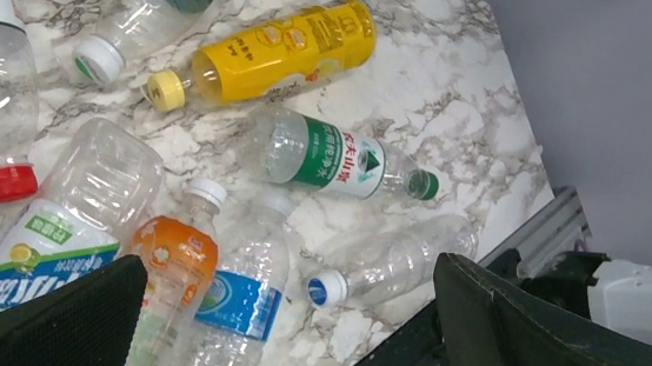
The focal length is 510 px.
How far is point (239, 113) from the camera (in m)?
0.466
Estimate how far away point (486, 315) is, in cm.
10.8
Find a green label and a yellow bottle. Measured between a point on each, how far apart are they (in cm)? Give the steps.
Green label: pixel (320, 165), depth ≈ 43.9 cm
Yellow bottle: pixel (281, 55), depth ≈ 42.8 cm
Gap across the image ≈ 9.7 cm
Depth gap = 43.9 − 42.8 = 1.1 cm
Distance = √(gap across the image² + depth gap²) = √(9.7² + 1.1²) = 9.8 cm
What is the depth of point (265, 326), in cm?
38.1
